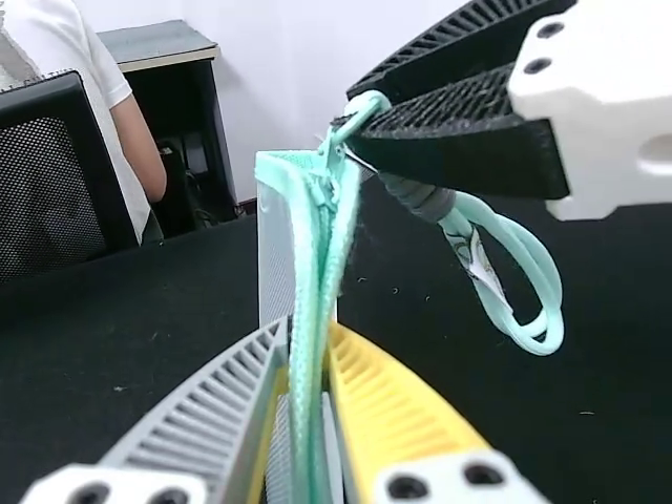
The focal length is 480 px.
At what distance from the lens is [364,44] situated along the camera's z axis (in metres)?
1.350

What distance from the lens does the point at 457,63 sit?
0.144 meters

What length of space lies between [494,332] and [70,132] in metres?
0.536

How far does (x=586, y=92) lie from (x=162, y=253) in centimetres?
40.7

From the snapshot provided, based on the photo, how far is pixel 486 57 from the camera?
0.140 meters

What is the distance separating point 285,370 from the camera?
115 mm

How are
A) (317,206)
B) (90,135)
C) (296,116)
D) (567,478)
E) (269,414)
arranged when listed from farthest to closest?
(296,116)
(90,135)
(567,478)
(317,206)
(269,414)

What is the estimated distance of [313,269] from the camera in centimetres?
12.0

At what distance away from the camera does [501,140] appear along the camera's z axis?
10.7cm

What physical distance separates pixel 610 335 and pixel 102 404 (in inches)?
14.45

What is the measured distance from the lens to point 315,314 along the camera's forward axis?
0.382 feet

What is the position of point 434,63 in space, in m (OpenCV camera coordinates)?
(0.034, -0.056, 0.146)

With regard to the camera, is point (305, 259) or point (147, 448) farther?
point (305, 259)

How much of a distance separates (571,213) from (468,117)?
33 mm

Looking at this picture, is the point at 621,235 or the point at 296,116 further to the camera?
the point at 296,116

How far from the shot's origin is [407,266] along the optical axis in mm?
417

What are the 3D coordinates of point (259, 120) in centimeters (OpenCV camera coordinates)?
(-23.5, -46.1, 174.5)
